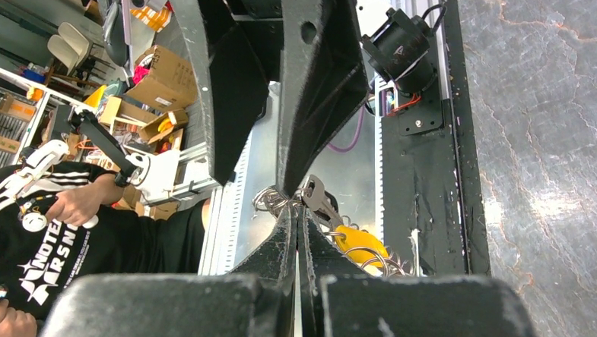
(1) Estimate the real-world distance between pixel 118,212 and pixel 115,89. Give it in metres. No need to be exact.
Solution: 2.61 metres.
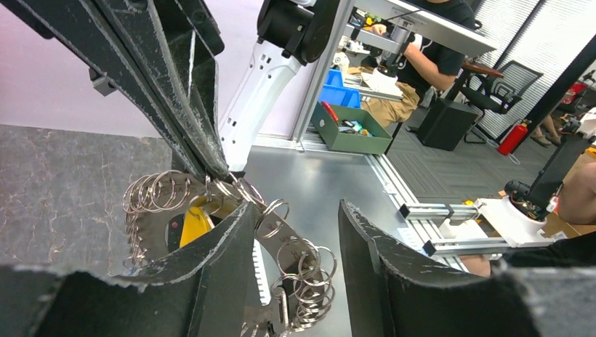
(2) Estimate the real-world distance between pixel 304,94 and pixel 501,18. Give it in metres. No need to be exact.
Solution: 4.17 metres.
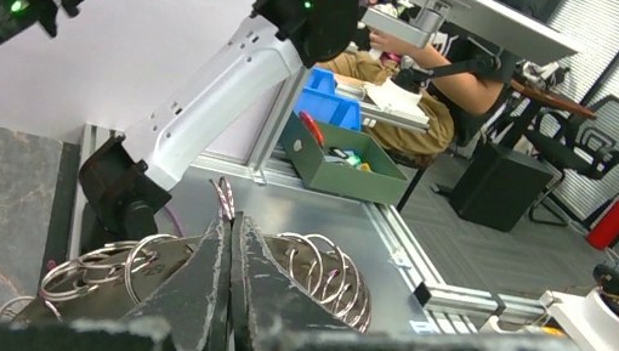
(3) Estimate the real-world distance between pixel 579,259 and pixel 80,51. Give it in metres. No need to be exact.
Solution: 3.60 metres.
